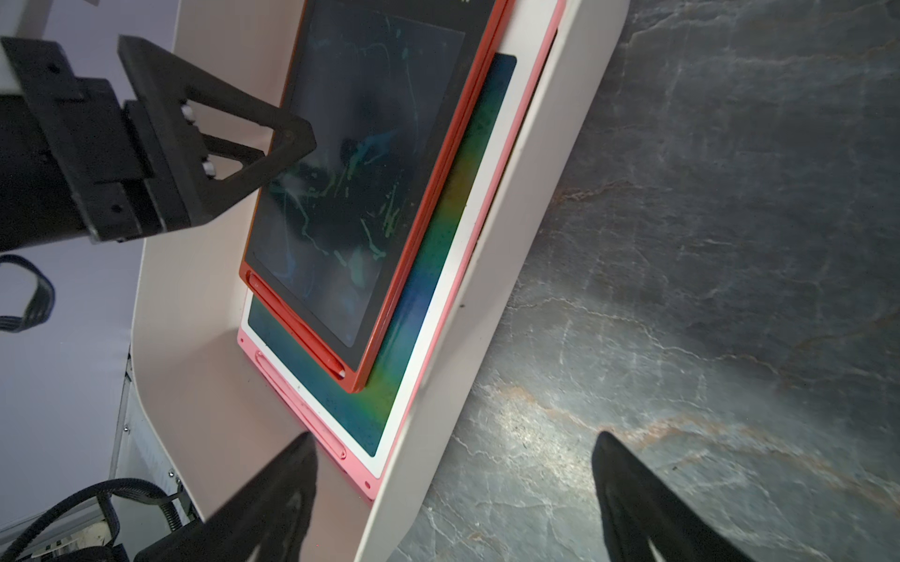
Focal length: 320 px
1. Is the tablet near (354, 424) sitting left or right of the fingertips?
My answer: left.
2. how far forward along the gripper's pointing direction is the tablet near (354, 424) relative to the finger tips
Roughly 8.0 cm.
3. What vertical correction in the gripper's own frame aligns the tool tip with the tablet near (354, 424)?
It's 8.7 cm down in the gripper's frame.
